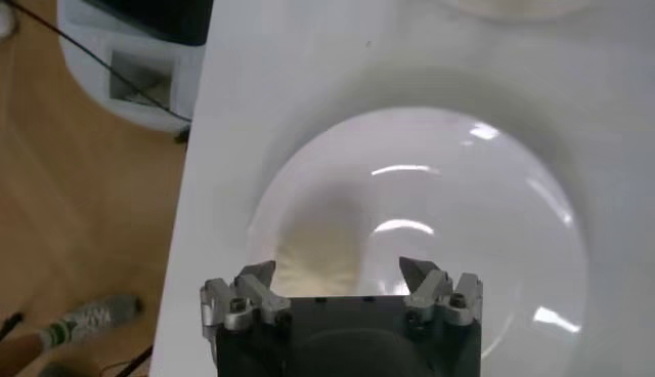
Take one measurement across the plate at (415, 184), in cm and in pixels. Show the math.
True span ~ 30.2 cm
Edge pixels: (283, 167), (585, 289)
Span in pixels = sqrt((585 - 283)**2 + (289 - 167)**2) = 326 px
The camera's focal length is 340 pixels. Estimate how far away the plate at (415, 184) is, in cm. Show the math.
Distance = focal length * true span / span in pixels = 340 * 30.2 / 326 = 31.5 cm
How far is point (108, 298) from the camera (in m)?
1.144
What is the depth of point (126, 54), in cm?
86.3
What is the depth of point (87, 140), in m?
1.129
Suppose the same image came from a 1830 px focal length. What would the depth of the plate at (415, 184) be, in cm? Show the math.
Distance = focal length * true span / span in pixels = 1830 * 30.2 / 326 = 169.5 cm
